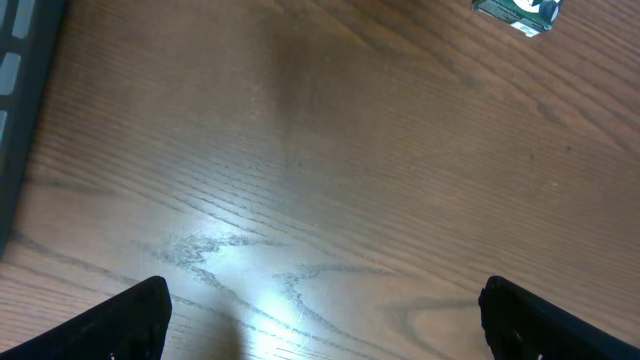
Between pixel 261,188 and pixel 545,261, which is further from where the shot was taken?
pixel 545,261
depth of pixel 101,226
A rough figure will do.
0.27 m
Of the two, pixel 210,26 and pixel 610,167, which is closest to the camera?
pixel 210,26
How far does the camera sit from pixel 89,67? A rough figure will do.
0.25 m
